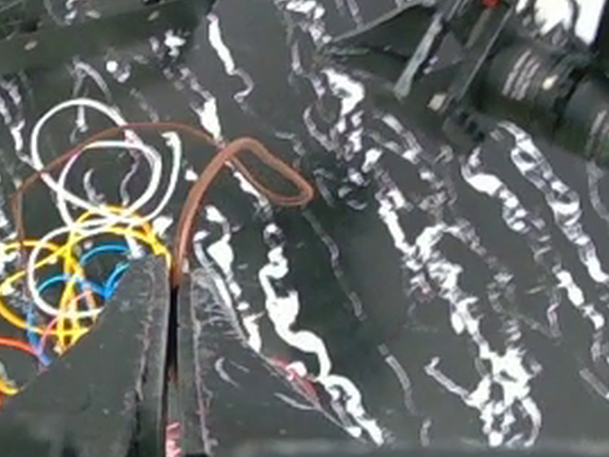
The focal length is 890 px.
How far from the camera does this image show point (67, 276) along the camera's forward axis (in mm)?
591

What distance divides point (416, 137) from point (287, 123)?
0.377 ft

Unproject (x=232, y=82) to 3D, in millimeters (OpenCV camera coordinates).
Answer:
(-57, -116, 697)

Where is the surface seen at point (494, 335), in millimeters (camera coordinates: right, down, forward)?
(143, 81, 711)

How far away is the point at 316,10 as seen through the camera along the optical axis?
2.477 feet

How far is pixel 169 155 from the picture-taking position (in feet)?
2.145

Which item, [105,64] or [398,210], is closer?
[105,64]

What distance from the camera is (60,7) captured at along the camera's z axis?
659mm

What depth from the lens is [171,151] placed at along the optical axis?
65.5 centimetres

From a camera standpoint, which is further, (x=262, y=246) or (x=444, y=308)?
(x=444, y=308)

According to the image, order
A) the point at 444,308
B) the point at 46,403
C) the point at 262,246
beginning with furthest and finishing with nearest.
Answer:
1. the point at 444,308
2. the point at 262,246
3. the point at 46,403

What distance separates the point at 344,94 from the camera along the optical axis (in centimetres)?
73.5

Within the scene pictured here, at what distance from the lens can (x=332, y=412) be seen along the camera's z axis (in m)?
0.087

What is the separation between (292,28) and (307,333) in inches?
10.16

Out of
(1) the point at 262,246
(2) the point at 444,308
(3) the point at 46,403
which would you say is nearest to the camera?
(3) the point at 46,403

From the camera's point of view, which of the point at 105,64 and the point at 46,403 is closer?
the point at 46,403

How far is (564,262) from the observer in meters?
0.762

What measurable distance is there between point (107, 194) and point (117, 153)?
0.110 ft

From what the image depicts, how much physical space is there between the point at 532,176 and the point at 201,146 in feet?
0.967

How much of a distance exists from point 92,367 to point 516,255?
67.8 centimetres

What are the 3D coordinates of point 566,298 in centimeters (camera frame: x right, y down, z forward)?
(20.9, 5.6, 75.0)

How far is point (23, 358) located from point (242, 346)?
1.627ft

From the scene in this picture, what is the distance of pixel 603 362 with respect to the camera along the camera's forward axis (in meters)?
0.743
